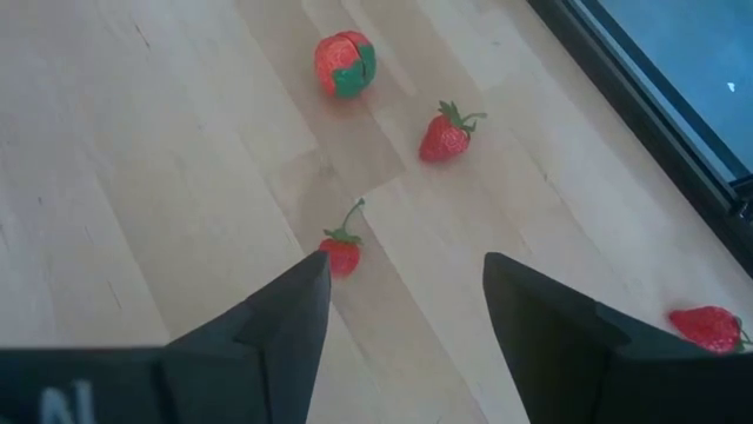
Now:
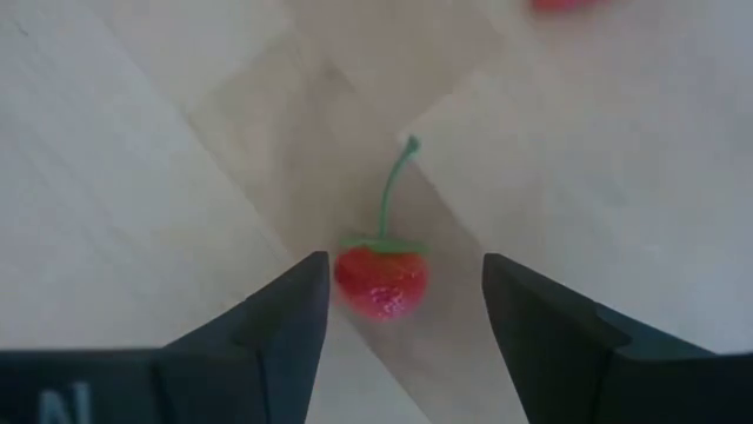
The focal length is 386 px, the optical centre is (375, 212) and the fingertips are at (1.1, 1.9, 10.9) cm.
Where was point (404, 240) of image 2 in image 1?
[349, 235]
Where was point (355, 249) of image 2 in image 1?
[327, 239]
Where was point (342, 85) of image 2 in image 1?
[335, 174]
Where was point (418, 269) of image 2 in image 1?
[355, 252]
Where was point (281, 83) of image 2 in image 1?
[309, 168]
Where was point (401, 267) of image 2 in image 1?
[347, 250]
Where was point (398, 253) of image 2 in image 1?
[346, 241]
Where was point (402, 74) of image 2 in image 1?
[362, 174]
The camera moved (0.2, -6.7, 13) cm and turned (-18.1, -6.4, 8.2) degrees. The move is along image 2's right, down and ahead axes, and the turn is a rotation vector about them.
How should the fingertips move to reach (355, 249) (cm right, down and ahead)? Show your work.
Same point in image 1: (327, 239)
Lens distortion: small
With the camera's turn undone = (327, 239) rotated by (18.1, 6.4, -8.2) degrees = (365, 119)
Parallax in y = 119 − 249 = -130 px
Pixels from centre = 119 − 212 = -93 px
Depth = (focal length × move down − pixels from centre × move ahead) / parallax = (386 × (-6.7) − (-93) × 13) / (-130) = (-2586.2 − (-1209)) / (-130) = -1377.2 / (-130) = 10.6 cm
Right of the camera = (x − centre x) × depth / focal length = (355 − 375) × 10.6 / 386 = -0.5 cm
Down from the camera = (y − centre y) × depth / focal length = (249 − 212) × 10.6 / 386 = 1.0 cm
Offset = (right, down, depth) − fingertips = (-0.5, 1.0, 10.6) − (1.1, 1.9, 10.9) = (-1.6, -0.9, -0.3) cm
Would the fingertips close on that exact spot? yes
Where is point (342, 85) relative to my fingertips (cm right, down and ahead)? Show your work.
Same point in image 1: (335, 174)
Lens distortion: small
With the camera's turn undone = (335, 174) rotated by (18.1, 6.4, -8.2) degrees = (362, 47)
Parallax in y = 47 − 85 = -38 px
Pixels from centre = 47 − 212 = -165 px
Depth = (focal length × move down − pixels from centre × move ahead) / parallax = (386 × (-6.7) − (-165) × 13) / (-38) = (-2586.2 − (-2145)) / (-38) = -441.2 / (-38) = 11.6 cm
Right of the camera = (x − centre x) × depth / focal length = (342 − 375) × 11.6 / 386 = -1.0 cm
Down from the camera = (y − centre y) × depth / focal length = (85 − 212) × 11.6 / 386 = -3.8 cm
Offset = (right, down, depth) − fingertips = (-1.0, -3.8, 11.6) − (1.1, 1.9, 10.9) = (-2.1, -5.7, 0.7) cm
Would the fingertips close on that exact spot? no
